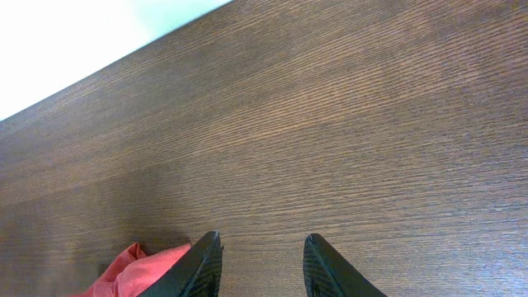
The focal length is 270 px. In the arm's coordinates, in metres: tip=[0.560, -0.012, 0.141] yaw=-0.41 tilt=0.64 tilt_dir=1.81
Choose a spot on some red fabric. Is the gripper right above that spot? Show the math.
Red fabric: at (134, 271)
Spot straight below the gripper: (332, 199)
Gap right in the image ≈ -0.201 m
Gap up in the image ≈ -0.084 m
Image right, in the arm's axes = (cos(yaw), sin(yaw)) = (cos(-0.41), sin(-0.41)) = (0.917, -0.399)
Image up, in the arm's axes = (-sin(yaw), cos(yaw)) = (0.399, 0.917)
Move = gap right · image right + gap up · image up = -0.201 · (0.917, -0.399) + (-0.084) · (0.399, 0.917) = (-0.218, 0.003) m
Goal = tip + move = (0.560, -0.012) + (-0.218, 0.003) = (0.342, -0.009) m
Distance to move = √((-0.218)² + 0.003²) = 0.218 m
Lined up (within 0.02 m)? 0.218 ≥ 0.02, so no
